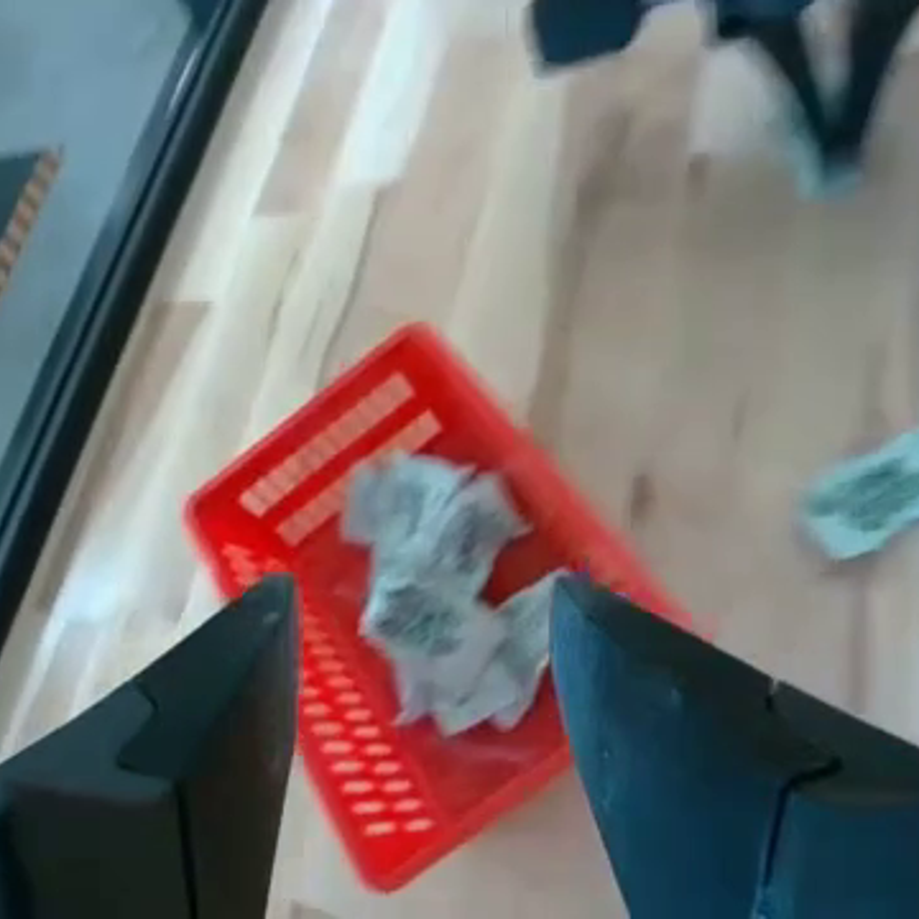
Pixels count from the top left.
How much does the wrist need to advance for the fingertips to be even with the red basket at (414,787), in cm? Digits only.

12.8

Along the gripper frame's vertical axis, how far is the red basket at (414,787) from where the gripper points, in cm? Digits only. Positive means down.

+14.1

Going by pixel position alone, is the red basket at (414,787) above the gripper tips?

no

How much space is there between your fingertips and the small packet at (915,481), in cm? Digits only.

21.8

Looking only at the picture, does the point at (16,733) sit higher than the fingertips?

no

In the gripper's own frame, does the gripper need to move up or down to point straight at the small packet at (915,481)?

down

